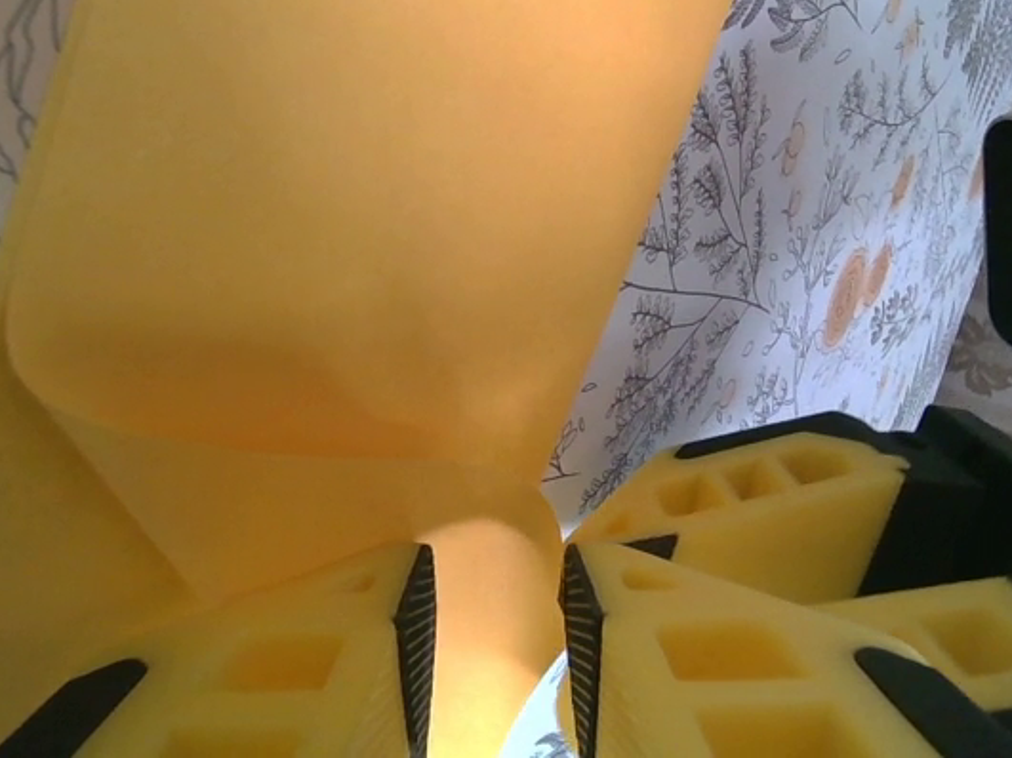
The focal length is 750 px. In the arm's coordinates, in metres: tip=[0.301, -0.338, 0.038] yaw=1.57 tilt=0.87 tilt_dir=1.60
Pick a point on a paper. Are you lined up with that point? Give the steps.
Paper: at (349, 187)
Going straight down, the gripper lands at: (395, 508)
Gap right in the image ≈ -0.001 m
Gap up in the image ≈ 0.047 m
Image right, in the arm's axes = (cos(yaw), sin(yaw)) = (cos(1.57), sin(1.57)) = (0.001, 1.000)
Image up, in the arm's axes = (-sin(yaw), cos(yaw)) = (-1.000, 0.001)
Move = gap right × image right + gap up × image up = -0.001 × (0.001, 1.000) + 0.047 × (-1.000, 0.001) = (-0.047, -0.001) m
New position = tip + move = (0.301, -0.338) + (-0.047, -0.001) = (0.254, -0.339) m
Distance to move = √((-0.047)² + (-0.001)²) = 0.047 m
Lined up (within 0.02 m)? 0.047 ≥ 0.02, so no
